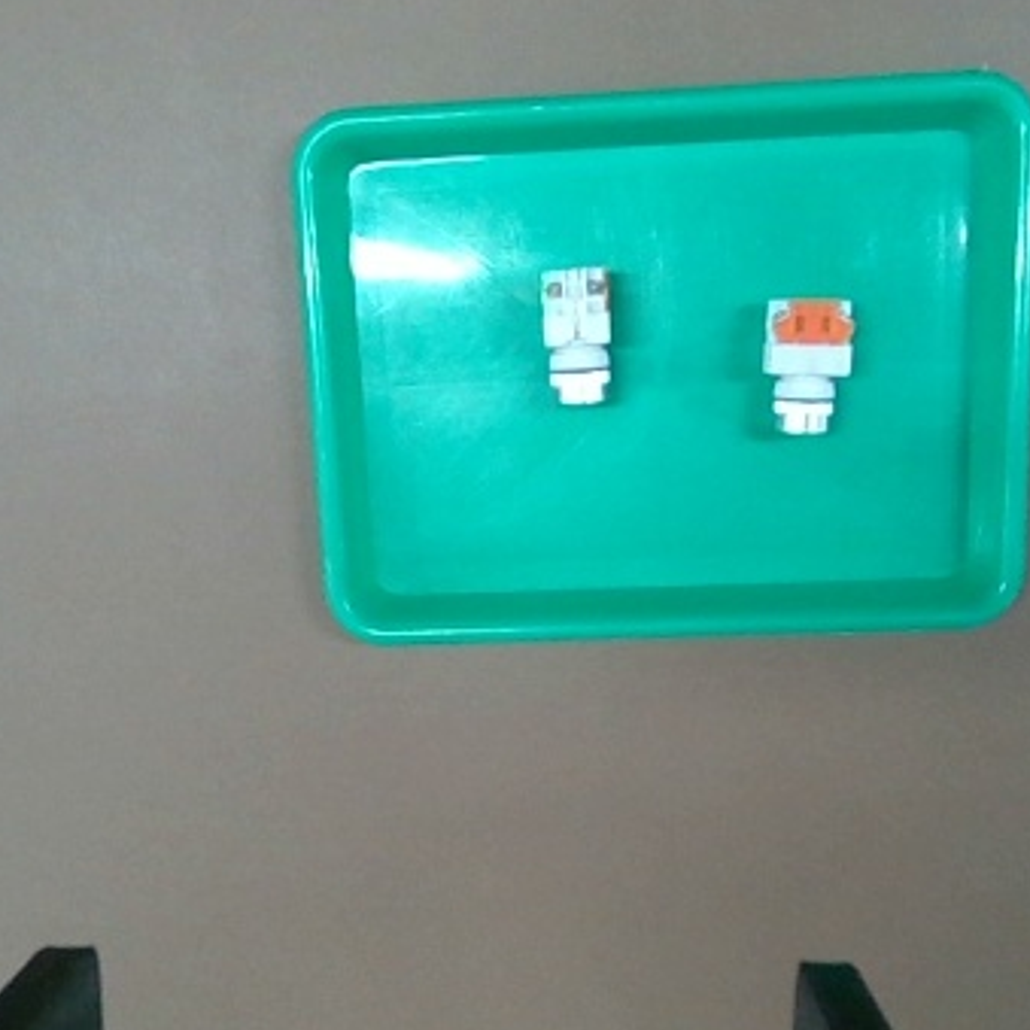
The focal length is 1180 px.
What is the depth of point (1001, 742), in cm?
60.2
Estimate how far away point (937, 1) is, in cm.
53.1
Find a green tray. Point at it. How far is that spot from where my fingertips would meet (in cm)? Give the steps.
Where the fingertips would meet: at (449, 1029), depth: about 16.4 cm
Green tray: at (490, 511), depth: about 59.3 cm
Forward = object depth - fingertip depth = 59.3 - 16.4 = 42.9 cm
Right of the fingertips: about -0.6 cm
Down from the fingertips: about -9.9 cm
Total distance = sqrt(forward^2 + right^2 + down^2) = sqrt(42.9^2 + (-0.6)^2 + (-9.9)^2) = 44.0 cm
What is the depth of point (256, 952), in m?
0.652
